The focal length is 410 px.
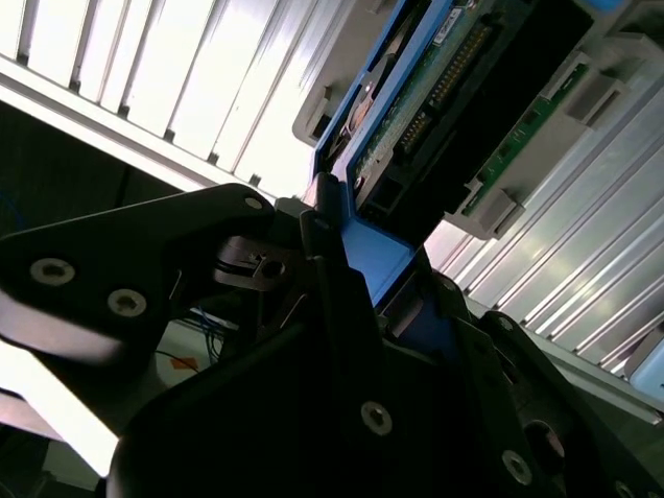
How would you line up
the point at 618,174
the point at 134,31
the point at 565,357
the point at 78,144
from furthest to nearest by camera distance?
1. the point at 78,144
2. the point at 565,357
3. the point at 618,174
4. the point at 134,31

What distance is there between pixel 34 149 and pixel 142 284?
1.44 m

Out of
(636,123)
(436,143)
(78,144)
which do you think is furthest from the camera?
(78,144)

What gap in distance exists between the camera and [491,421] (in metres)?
0.07

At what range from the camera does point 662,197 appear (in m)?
0.37

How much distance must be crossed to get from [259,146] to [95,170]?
110.1 cm

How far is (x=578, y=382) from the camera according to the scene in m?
0.48

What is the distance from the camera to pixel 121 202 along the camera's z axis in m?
1.28

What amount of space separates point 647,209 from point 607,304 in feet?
0.35

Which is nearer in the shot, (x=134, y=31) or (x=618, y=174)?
(x=134, y=31)

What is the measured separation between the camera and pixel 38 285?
0.213ft

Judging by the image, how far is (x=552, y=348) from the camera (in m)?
0.46

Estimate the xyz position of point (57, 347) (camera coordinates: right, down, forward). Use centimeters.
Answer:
(-4.4, 1.6, 6.5)

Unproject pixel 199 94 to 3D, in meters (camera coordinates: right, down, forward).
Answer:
(-0.106, -0.124, 0.328)

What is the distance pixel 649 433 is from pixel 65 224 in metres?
2.38

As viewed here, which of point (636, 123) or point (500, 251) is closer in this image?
point (636, 123)

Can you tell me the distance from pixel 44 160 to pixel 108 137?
110.9cm

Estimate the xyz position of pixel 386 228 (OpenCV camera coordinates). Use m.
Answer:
(0.017, -0.007, 0.132)

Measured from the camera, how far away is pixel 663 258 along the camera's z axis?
0.40 m

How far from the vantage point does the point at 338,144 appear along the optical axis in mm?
212

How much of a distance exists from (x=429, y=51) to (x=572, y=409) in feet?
0.36

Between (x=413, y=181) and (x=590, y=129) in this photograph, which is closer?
(x=413, y=181)

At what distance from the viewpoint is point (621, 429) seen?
178.2cm
